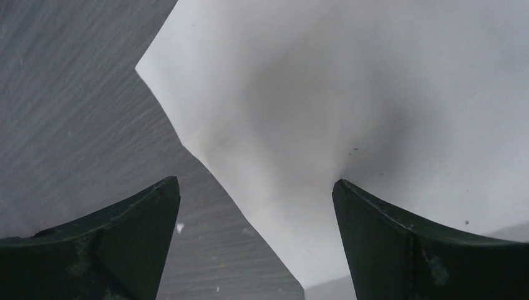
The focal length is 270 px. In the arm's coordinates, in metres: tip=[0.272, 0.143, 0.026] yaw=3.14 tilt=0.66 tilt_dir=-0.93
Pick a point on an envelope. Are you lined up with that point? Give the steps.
Envelope: pixel (314, 92)
Spot straight below the gripper: (269, 173)
Gap right in the picture ~ 0.025 m
Gap up in the picture ~ 0.050 m
Picture right, in the arm's axes = (cos(yaw), sin(yaw)) = (cos(3.14), sin(3.14)) = (-1.000, 0.002)
Picture up, in the arm's axes = (-sin(yaw), cos(yaw)) = (-0.002, -1.000)
Move = gap right * picture right + gap up * picture up = 0.025 * (-1.000, 0.002) + 0.050 * (-0.002, -1.000) = (-0.025, -0.050) m
Target = tip + move = (0.272, 0.143) + (-0.025, -0.050) = (0.247, 0.093) m
Distance to move = sqrt((-0.025)**2 + (-0.050)**2) = 0.056 m
Lined up (within 0.02 m)? 0.056 >= 0.02, so no
